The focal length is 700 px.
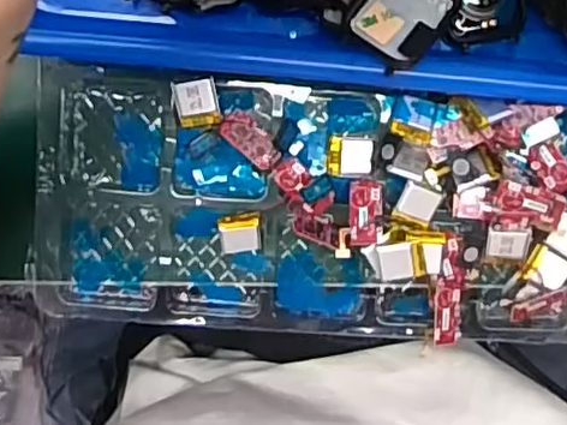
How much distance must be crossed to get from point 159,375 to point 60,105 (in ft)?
0.749

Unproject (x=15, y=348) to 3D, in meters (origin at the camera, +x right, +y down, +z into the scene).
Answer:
(-0.337, 0.171, 0.890)

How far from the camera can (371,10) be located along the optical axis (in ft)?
0.941

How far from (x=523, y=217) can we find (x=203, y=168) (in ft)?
0.482

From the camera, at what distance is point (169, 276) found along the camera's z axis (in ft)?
1.111

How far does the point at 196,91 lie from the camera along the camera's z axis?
31.1 centimetres

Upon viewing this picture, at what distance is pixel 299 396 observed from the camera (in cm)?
38.5

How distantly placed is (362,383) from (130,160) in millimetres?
177

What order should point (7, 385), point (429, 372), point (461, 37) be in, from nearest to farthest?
point (461, 37)
point (429, 372)
point (7, 385)

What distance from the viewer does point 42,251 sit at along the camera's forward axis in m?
0.324

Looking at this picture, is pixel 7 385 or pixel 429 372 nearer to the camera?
pixel 429 372

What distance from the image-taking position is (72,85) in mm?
325

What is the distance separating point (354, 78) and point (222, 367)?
8.93 inches

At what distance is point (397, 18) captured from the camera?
0.287m

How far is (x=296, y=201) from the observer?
313mm

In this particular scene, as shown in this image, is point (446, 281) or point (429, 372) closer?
point (446, 281)

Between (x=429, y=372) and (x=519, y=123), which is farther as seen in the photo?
(x=429, y=372)

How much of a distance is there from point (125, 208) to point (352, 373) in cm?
16.2

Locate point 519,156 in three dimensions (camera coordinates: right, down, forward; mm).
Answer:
(110, -26, 320)

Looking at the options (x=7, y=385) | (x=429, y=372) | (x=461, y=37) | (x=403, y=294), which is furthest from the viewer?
(x=7, y=385)

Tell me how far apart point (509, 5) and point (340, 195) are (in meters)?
0.110

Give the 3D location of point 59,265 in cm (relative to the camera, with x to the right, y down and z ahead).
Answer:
(-10.4, 2.5, 32.9)

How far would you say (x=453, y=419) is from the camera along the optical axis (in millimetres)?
345
